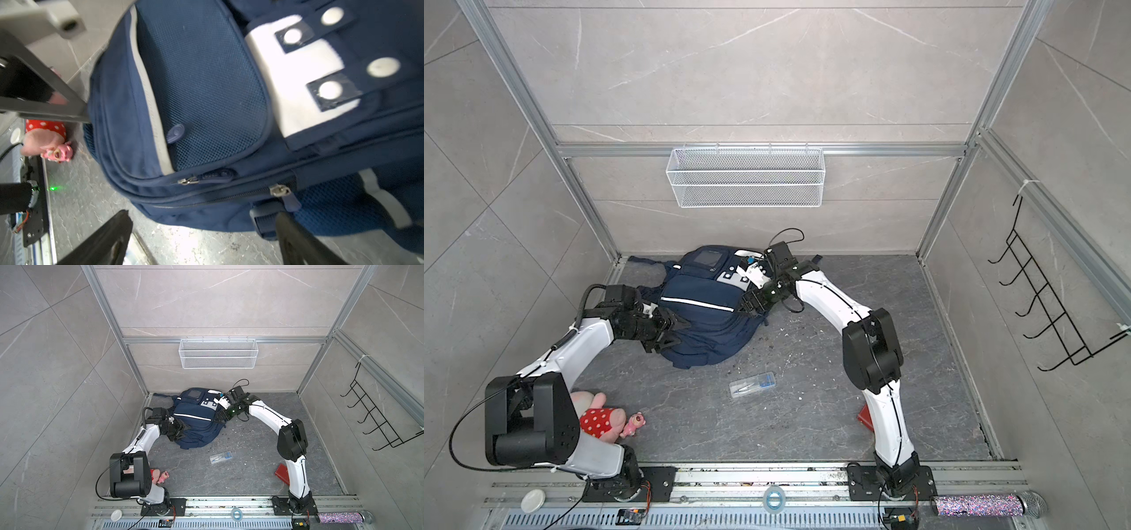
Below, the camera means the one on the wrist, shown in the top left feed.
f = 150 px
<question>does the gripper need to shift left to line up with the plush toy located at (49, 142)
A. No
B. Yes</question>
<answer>B</answer>
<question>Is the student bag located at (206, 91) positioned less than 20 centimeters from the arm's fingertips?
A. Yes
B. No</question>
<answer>A</answer>
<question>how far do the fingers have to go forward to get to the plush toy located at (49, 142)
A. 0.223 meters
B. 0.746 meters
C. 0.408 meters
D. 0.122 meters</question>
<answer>A</answer>
